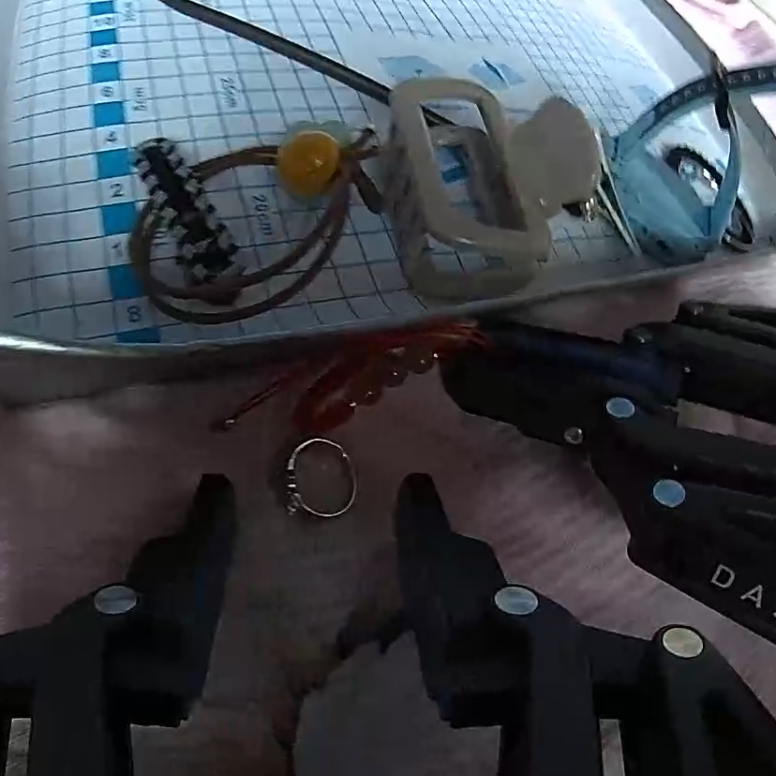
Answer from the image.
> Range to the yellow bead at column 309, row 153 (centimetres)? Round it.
Maybe 14 centimetres.
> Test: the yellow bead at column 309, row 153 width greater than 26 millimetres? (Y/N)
N
